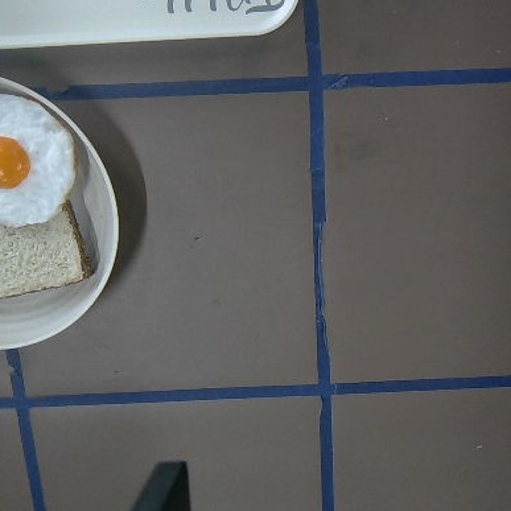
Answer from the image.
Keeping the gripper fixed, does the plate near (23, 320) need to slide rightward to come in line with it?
Yes.
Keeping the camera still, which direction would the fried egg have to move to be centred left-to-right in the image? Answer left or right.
Right.
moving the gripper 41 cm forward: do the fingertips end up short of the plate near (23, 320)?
No.
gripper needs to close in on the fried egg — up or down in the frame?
Up.
